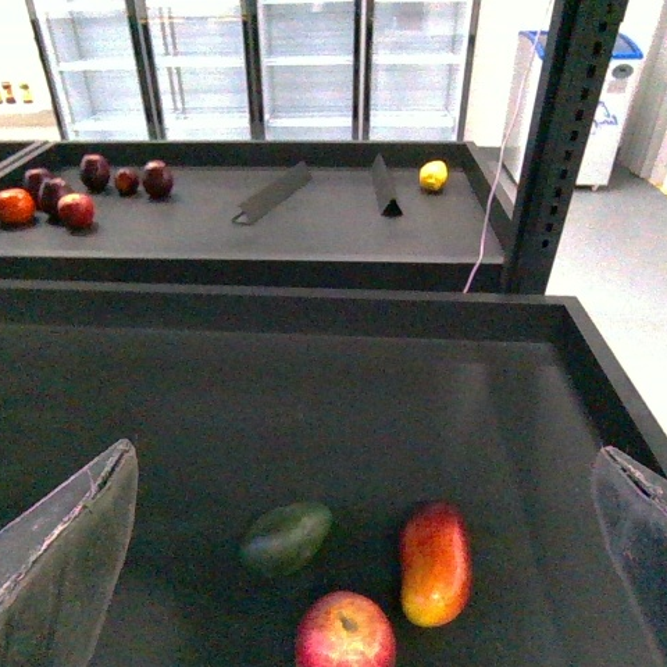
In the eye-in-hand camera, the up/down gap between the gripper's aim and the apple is 33 centimetres down.
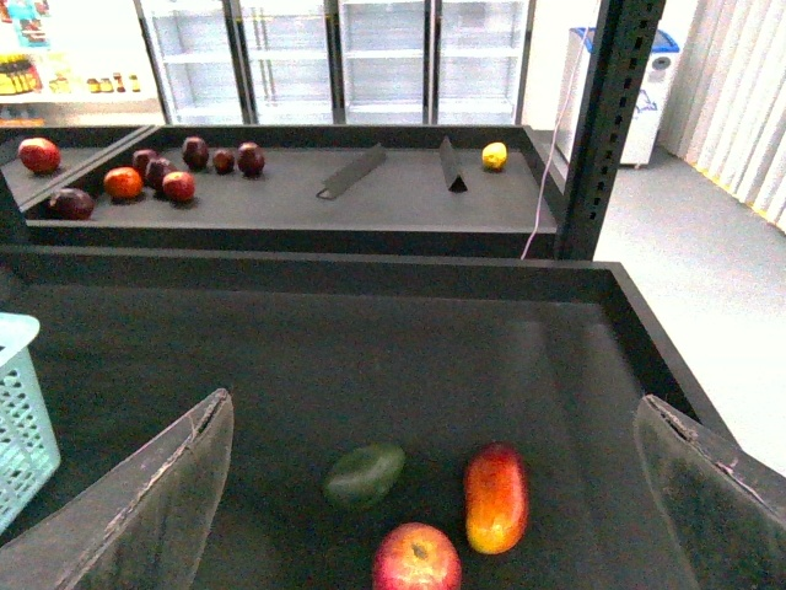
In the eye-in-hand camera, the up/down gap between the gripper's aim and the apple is 33 centimetres down.
